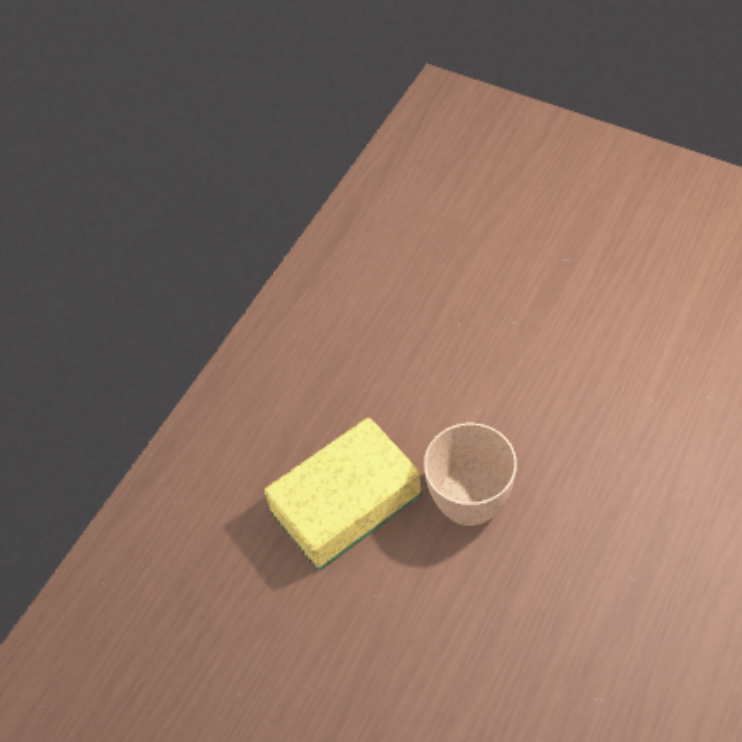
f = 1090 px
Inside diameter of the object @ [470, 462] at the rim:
2.6 inches
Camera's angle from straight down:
34 degrees
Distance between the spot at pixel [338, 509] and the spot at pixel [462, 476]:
4.2 inches
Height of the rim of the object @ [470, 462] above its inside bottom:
2.1 inches
